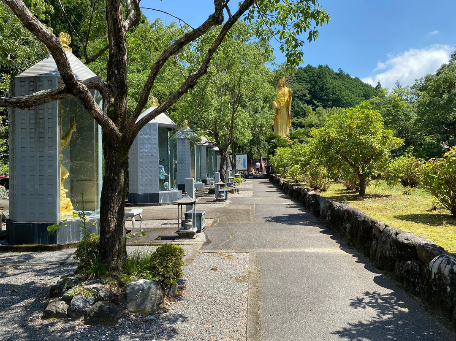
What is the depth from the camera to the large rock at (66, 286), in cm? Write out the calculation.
Opposite edges: (49, 297), (76, 277)
Real size across the line of sight ≈ 40.5 cm
Size in the image = sqrt((76 - 49)^2 + (297 - 277)^2) = 34 px
Focal length ≈ 350 px
Depth = focal length * real size / size in the image = 350 * 40.5 / 34 = 416.9 cm
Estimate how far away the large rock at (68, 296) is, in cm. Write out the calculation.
Opposite edges: (72, 288), (64, 301)
Real size across the line of sight ≈ 17.2 cm
Size in the image = sqrt((72 - 64)^2 + (301 - 288)^2) = 15 px
Depth = focal length * real size / size in the image = 350 * 17.2 / 15 = 401.3 cm
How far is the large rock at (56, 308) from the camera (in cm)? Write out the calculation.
Opposite edges: (45, 308), (67, 308)
Real size across the line of sight ≈ 24.6 cm
Size in the image = 67 - 45 = 22 px
Depth = focal length * real size / size in the image = 350 * 24.6 / 22 = 391.4 cm
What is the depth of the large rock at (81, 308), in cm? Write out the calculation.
Opposite edges: (70, 304), (93, 304)
Real size across the line of sight ≈ 26.1 cm
Size in the image = 93 - 70 = 23 px
Depth = focal length * real size / size in the image = 350 * 26.1 / 23 = 397.2 cm
